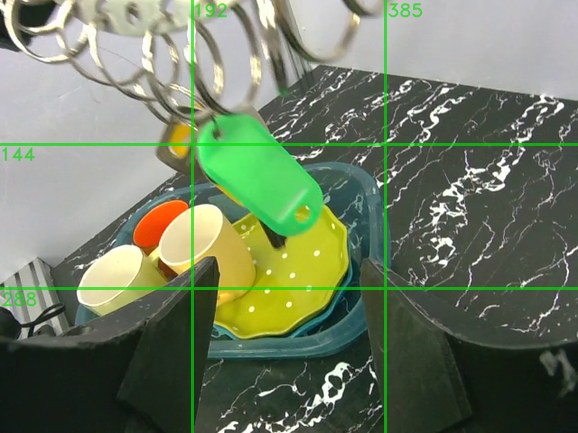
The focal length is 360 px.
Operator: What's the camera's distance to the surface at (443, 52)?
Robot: 61.1 cm.
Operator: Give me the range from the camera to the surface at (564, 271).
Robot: 35.1 cm.
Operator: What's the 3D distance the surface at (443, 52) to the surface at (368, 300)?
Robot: 62.0 cm.
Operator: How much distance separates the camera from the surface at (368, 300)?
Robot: 13.7 cm.
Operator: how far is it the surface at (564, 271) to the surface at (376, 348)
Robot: 33.3 cm.
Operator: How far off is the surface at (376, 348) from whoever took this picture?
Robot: 12.5 cm.
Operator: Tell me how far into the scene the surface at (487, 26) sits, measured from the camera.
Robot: 53.2 cm.
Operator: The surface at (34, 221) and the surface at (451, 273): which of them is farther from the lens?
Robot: The surface at (34, 221).
